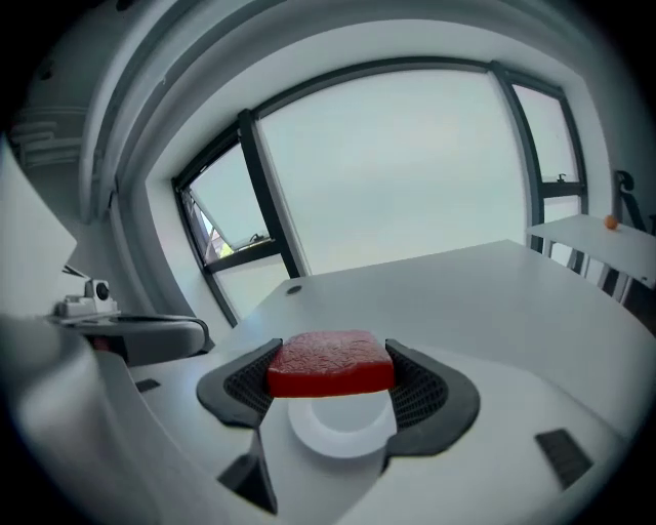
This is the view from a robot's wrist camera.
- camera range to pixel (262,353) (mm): 79
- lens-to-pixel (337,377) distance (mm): 72
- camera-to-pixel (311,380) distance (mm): 71
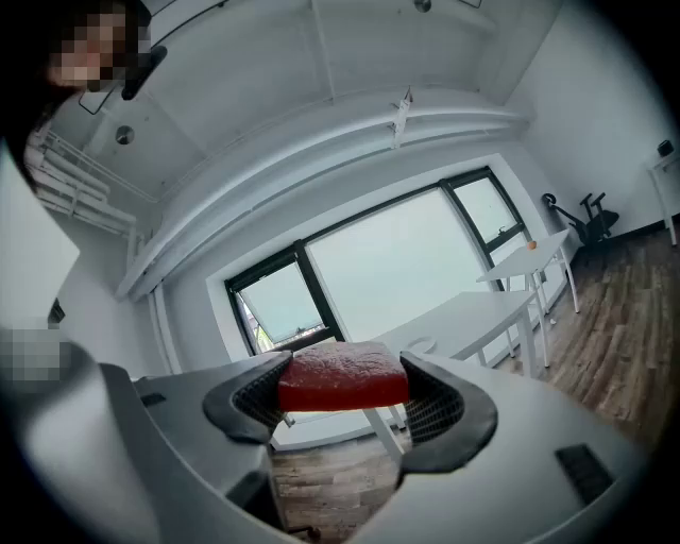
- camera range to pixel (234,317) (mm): 1271
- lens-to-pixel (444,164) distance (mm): 1060
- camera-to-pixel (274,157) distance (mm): 754
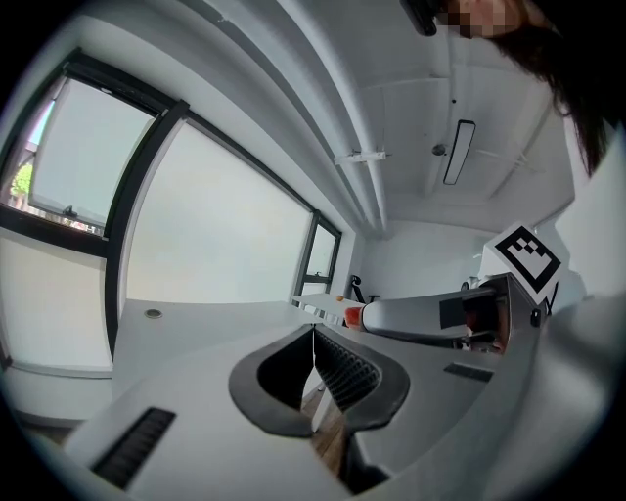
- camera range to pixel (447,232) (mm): 2277
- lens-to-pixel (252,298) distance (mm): 1134
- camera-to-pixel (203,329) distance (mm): 351
